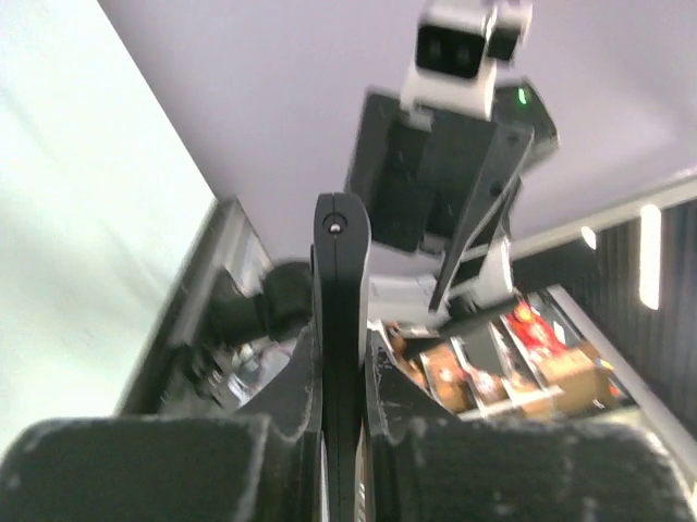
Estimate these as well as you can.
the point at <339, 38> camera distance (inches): 25
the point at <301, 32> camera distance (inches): 25
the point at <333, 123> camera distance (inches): 28
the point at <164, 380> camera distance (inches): 16
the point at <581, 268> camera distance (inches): 39
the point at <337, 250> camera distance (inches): 4
